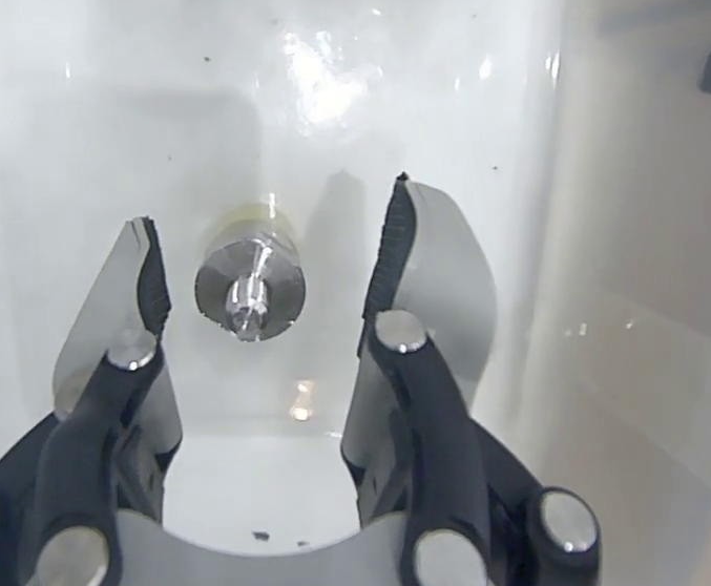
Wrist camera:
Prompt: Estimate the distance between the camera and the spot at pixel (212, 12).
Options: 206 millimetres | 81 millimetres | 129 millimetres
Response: 129 millimetres

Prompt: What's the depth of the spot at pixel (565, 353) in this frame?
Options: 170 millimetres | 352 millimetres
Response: 170 millimetres

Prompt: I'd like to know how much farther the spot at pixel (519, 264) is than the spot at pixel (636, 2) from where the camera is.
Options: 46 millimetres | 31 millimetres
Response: 46 millimetres

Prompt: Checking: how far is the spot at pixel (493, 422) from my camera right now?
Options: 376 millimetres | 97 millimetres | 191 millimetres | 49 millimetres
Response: 191 millimetres

